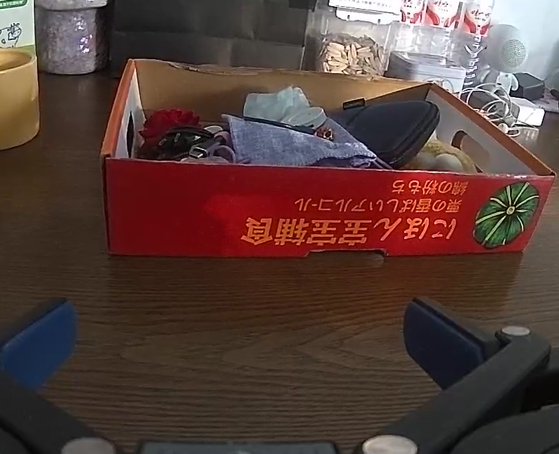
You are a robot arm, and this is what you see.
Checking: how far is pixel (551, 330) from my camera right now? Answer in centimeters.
around 31.6 cm
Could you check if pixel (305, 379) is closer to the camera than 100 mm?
no
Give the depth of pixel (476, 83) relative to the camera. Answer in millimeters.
around 813 mm
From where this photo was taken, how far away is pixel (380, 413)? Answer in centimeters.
around 24.9 cm
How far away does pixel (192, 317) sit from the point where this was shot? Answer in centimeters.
around 29.0 cm
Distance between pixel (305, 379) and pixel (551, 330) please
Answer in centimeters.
around 18.2 cm
